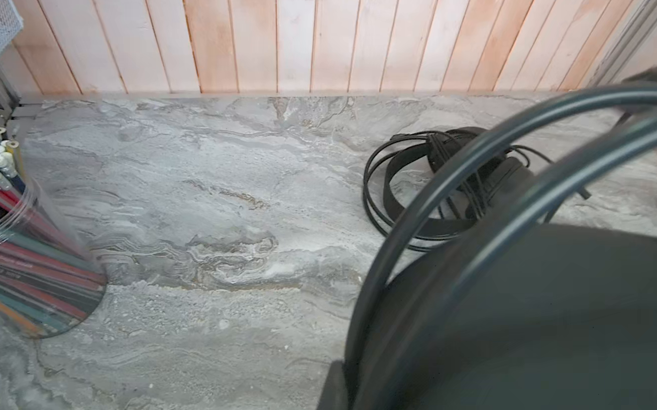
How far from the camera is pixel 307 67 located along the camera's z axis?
2.073ft

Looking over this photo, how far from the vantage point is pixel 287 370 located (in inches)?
13.93

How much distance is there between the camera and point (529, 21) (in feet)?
2.09

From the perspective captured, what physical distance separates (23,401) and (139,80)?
45.5cm

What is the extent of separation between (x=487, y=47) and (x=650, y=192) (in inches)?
15.42

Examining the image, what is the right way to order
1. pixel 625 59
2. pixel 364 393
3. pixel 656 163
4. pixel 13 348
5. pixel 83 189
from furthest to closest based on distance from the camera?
pixel 625 59
pixel 656 163
pixel 83 189
pixel 13 348
pixel 364 393

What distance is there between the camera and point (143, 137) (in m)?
0.52

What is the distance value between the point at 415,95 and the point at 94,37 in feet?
1.80

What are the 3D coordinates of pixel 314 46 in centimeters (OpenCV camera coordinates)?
(-2.3, -27.1, 60.4)

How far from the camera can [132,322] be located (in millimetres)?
370

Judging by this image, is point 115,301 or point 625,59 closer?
point 115,301

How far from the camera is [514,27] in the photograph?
0.64m

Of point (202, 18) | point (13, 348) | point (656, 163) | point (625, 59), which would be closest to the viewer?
point (13, 348)

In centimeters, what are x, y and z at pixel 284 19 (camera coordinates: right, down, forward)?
(-7.2, -29.4, 56.2)

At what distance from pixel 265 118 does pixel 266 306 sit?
0.31 m

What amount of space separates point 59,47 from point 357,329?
666mm

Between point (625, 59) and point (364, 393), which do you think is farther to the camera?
point (625, 59)

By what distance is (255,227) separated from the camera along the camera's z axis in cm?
44.7

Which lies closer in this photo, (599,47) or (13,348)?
(13,348)

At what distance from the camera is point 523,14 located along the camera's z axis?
24.49 inches

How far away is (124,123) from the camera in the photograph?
1.763 ft

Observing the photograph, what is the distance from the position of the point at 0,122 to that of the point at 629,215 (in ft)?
3.26

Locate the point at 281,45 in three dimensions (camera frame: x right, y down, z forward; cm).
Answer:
(-8.2, -26.4, 59.2)
